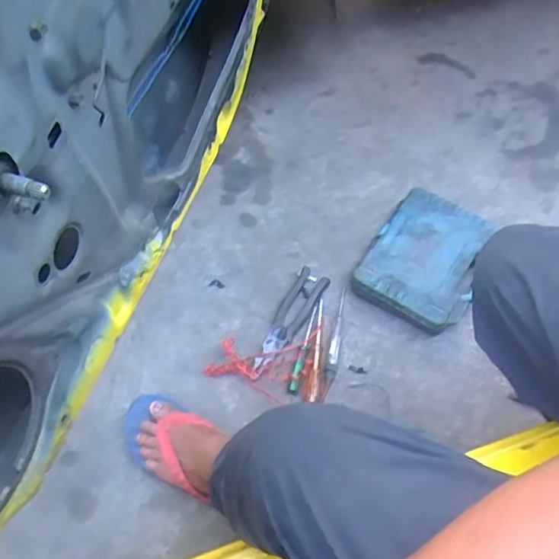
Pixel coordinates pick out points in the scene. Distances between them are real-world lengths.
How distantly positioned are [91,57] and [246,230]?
63.5 centimetres

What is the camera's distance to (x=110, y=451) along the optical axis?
897 mm

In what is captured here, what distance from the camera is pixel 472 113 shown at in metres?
1.239

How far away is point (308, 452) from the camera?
0.390m

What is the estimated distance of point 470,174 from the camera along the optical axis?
1186mm

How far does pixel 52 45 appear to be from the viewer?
0.435 m

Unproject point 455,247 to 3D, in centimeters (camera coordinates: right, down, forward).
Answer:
(29.5, -5.3, 99.8)

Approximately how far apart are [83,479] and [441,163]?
84.8 cm

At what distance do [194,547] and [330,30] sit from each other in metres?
1.057

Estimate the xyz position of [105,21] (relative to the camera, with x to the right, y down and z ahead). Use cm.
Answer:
(-14.3, -21.2, 49.1)

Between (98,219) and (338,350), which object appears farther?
(338,350)

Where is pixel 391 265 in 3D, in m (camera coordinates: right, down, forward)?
(0.189, -0.024, 1.002)

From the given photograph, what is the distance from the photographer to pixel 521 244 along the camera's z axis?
0.585 m

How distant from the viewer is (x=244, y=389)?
0.943 m

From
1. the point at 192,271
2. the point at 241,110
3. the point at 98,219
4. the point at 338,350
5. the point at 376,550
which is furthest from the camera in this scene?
the point at 241,110

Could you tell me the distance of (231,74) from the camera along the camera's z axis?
74.2 centimetres

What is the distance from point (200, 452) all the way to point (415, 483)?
1.645ft

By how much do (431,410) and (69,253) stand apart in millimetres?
611

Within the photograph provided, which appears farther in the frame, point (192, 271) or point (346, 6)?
point (346, 6)

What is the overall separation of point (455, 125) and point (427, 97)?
0.322 ft

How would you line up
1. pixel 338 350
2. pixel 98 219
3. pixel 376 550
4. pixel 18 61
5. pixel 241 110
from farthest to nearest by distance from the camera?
1. pixel 241 110
2. pixel 338 350
3. pixel 98 219
4. pixel 18 61
5. pixel 376 550

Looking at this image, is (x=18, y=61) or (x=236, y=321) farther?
(x=236, y=321)

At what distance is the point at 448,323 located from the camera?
961 mm
